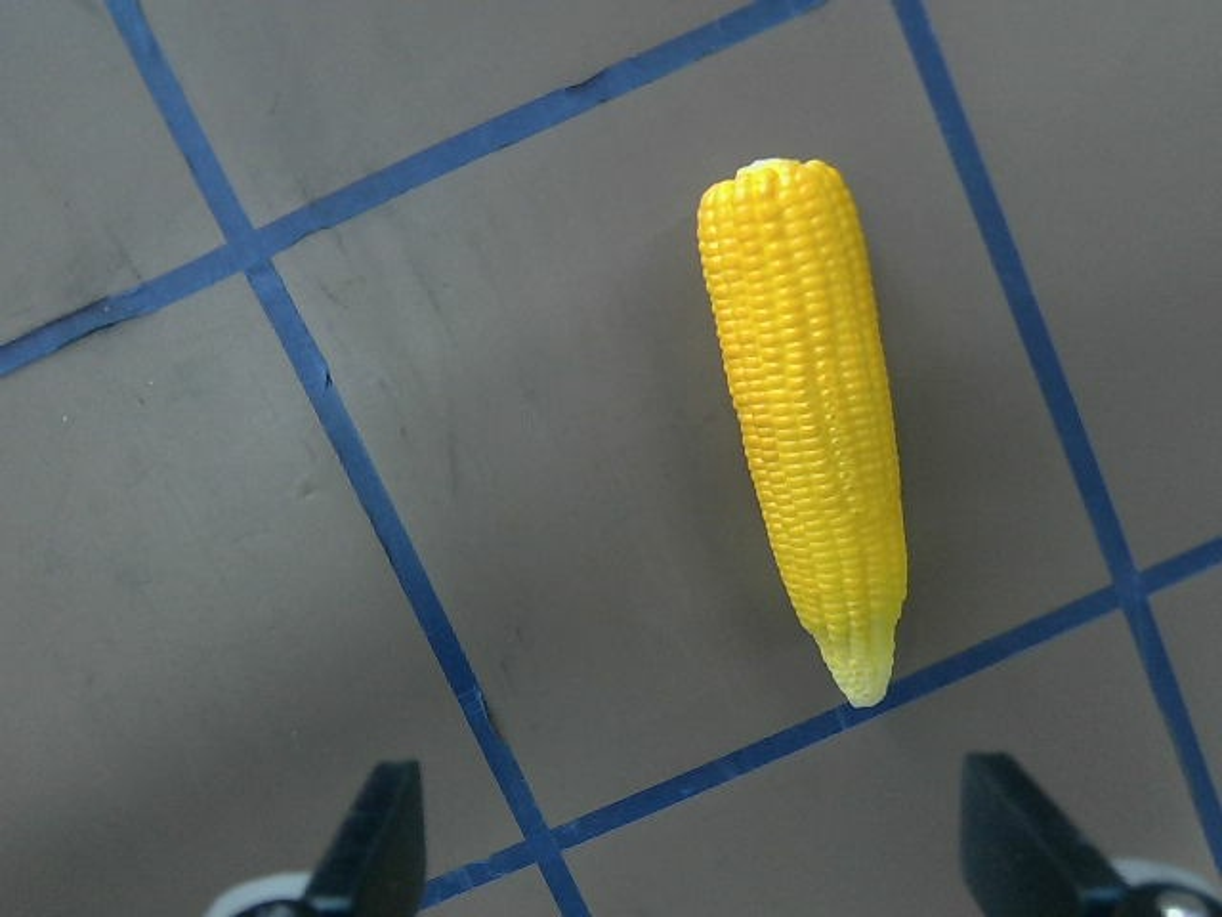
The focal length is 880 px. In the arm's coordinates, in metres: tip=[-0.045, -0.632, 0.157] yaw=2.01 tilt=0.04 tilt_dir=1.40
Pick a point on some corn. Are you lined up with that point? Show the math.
Corn: pixel (783, 243)
Going straight down, the gripper lands at: (634, 562)
Offset right in the image ≈ 0.043 m
Offset up in the image ≈ 0.108 m
Image right, in the arm's axes = (cos(yaw), sin(yaw)) = (cos(2.01), sin(2.01)) = (-0.425, 0.905)
Image up, in the arm's axes = (-sin(yaw), cos(yaw)) = (-0.905, -0.425)
Move = offset right * image right + offset up * image up = 0.043 * (-0.425, 0.905) + 0.108 * (-0.905, -0.425) = (-0.116, -0.007) m
New position = tip + move = (-0.045, -0.632) + (-0.116, -0.007) = (-0.161, -0.639) m
Length of the move = sqrt((-0.116)^2 + (-0.007)^2) = 0.116 m
Lined up (within 0.02 m)? 0.116 >= 0.02, so no
